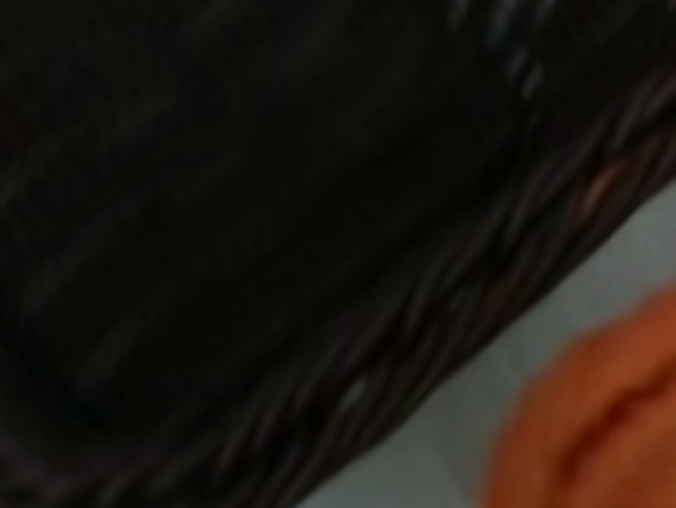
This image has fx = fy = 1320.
d(the point at (x=383, y=88), the brown basket at (x=176, y=145)): 5 cm
the brown basket at (x=176, y=145) z distance from camera: 31 cm
the point at (x=618, y=248) depth value: 32 cm
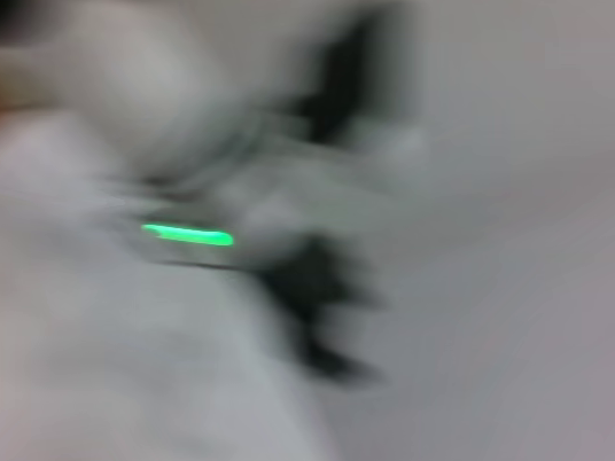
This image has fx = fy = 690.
d(the point at (x=590, y=343), the point at (x=477, y=93)): 31 cm
the point at (x=430, y=31) z distance from camera: 83 cm
the point at (x=590, y=343) depth value: 74 cm
